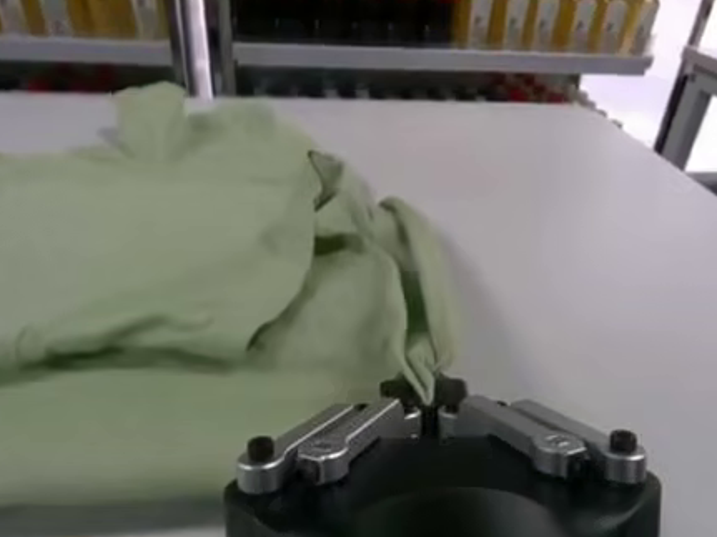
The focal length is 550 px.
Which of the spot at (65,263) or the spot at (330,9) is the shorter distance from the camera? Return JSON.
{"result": "spot at (65,263)"}
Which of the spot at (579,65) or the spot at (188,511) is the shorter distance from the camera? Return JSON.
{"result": "spot at (188,511)"}
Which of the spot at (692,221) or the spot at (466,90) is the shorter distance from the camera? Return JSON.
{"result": "spot at (692,221)"}
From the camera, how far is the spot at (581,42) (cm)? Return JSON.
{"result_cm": 111.8}
